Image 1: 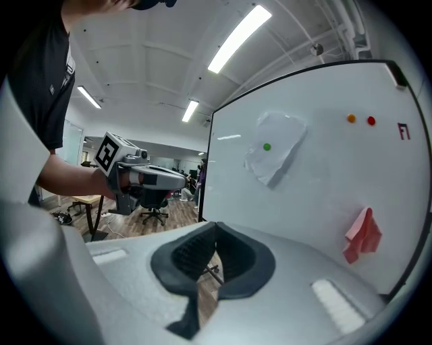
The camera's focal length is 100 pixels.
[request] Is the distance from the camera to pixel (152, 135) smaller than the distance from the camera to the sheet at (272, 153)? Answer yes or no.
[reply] no
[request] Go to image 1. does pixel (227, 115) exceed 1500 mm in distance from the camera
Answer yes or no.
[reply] no
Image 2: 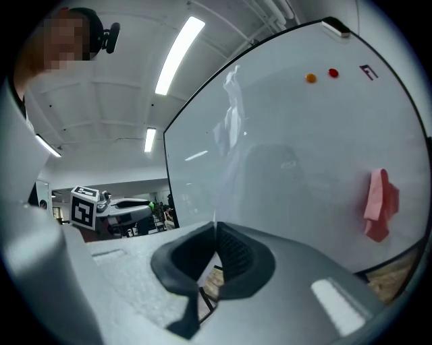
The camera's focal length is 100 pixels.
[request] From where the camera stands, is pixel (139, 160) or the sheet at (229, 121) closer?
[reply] The closer one is the sheet at (229, 121).
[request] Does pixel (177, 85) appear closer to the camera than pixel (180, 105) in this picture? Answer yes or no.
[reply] yes
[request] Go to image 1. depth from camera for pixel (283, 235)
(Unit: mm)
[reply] Looks like 325 mm.
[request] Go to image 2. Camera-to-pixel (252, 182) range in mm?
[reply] Roughly 300 mm.
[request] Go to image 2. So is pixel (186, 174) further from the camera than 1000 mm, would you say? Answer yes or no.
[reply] no
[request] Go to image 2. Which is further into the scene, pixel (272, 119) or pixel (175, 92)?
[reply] Pixel (175, 92) sits farther back.
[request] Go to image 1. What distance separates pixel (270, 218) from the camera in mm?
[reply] Close to 382 mm.
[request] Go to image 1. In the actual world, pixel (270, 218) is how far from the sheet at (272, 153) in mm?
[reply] That's roughly 276 mm.
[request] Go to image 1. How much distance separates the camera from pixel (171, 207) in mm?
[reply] Somewhere near 3036 mm.
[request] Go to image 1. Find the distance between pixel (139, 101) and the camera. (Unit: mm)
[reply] That's 3108 mm.
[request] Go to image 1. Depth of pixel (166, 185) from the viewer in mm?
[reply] Roughly 169 mm.
